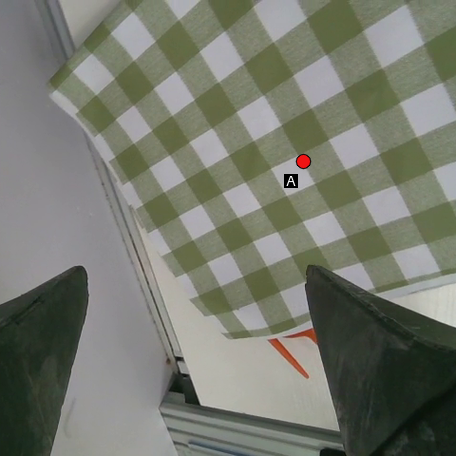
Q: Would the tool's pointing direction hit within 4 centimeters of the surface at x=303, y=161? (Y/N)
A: N
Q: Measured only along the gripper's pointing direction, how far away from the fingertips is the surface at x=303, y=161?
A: 13.4 centimeters
